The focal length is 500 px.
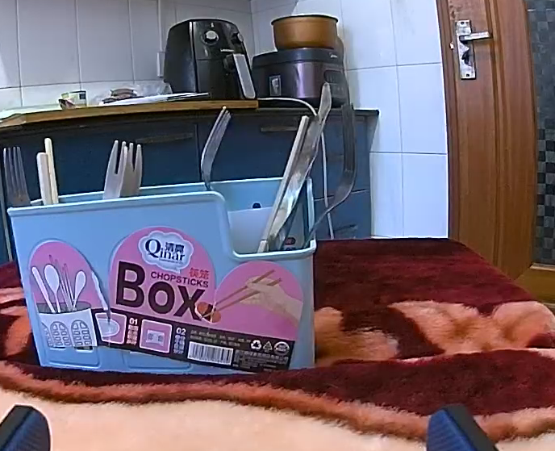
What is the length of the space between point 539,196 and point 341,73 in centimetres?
74.9

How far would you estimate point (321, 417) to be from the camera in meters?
0.228

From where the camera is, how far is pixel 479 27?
129.5 cm

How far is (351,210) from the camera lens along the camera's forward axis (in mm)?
1642

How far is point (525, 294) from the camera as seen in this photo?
14.88 inches

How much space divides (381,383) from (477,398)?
0.054 m

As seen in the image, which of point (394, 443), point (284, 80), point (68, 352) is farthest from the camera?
point (284, 80)

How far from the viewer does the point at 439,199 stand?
1.585 metres

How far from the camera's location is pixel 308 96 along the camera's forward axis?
1545 mm

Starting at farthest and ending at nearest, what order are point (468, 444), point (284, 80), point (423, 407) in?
point (284, 80), point (423, 407), point (468, 444)

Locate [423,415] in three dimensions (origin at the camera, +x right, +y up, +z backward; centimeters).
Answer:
(7.4, -9.1, -22.3)

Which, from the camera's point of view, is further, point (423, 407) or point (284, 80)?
point (284, 80)

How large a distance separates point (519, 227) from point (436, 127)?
424 millimetres

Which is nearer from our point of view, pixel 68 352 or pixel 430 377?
pixel 430 377

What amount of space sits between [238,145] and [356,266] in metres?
0.784

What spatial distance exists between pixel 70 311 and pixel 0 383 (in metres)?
0.067

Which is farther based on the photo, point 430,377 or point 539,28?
point 539,28

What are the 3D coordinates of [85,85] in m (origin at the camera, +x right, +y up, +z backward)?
(-0.575, 0.436, -1.387)

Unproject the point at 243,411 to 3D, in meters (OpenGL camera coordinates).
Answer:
(-0.016, -0.093, -0.235)

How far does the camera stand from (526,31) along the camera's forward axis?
1221 millimetres

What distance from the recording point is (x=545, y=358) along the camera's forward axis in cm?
26.0

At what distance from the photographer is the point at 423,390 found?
24.4 centimetres

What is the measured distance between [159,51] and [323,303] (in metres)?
1.434
